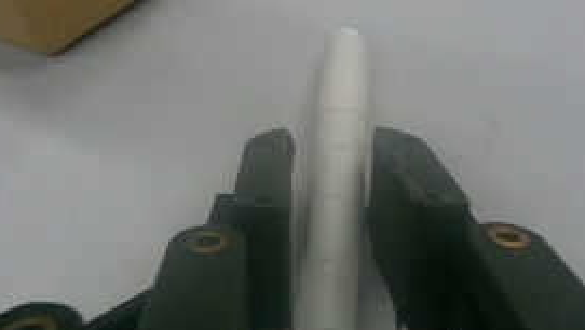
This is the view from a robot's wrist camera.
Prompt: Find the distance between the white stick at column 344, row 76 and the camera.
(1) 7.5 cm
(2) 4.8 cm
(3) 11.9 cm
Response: 3

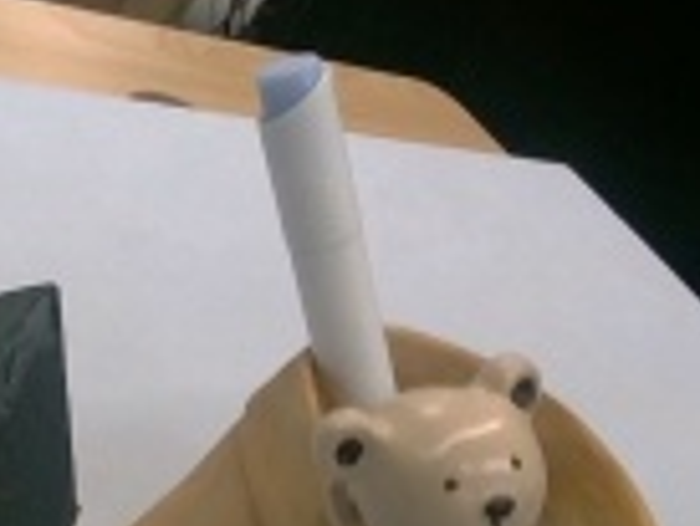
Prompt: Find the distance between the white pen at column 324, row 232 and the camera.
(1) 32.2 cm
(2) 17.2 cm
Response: 2

